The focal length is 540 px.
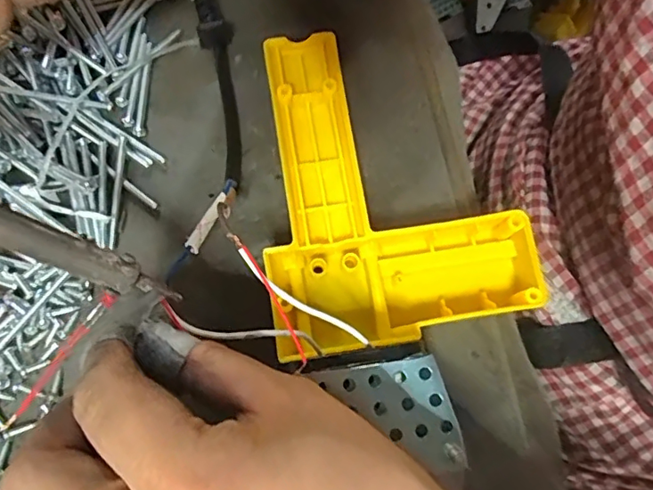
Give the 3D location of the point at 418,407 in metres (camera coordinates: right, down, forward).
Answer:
(0.036, 0.063, 0.210)

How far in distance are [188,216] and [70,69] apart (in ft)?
0.331

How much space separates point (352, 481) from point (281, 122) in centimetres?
16.4

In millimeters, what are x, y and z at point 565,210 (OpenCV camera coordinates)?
(132, -19, 299)

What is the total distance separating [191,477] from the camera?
0.120 meters

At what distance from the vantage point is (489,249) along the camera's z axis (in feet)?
0.827

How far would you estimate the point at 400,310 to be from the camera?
251 millimetres

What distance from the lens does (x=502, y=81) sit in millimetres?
455

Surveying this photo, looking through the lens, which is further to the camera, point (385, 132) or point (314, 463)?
point (385, 132)

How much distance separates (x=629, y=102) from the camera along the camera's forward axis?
0.688 feet

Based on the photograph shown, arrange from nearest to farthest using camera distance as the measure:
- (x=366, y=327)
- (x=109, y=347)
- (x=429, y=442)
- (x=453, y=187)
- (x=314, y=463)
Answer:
(x=314, y=463)
(x=109, y=347)
(x=429, y=442)
(x=366, y=327)
(x=453, y=187)

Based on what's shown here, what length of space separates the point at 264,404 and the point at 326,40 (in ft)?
0.576

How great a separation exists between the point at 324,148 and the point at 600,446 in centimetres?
24.0

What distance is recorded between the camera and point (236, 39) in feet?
0.994

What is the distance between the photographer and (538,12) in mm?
1029

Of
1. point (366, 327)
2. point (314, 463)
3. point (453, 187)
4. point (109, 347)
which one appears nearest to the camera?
point (314, 463)

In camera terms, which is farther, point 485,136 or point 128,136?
point 485,136

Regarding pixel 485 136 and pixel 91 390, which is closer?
pixel 91 390

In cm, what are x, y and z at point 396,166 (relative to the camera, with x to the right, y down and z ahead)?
(3.6, -4.0, 27.4)

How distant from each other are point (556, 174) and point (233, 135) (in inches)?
7.22

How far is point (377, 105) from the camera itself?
0.932ft

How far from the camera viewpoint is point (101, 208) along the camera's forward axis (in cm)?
26.2

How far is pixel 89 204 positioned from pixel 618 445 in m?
0.321
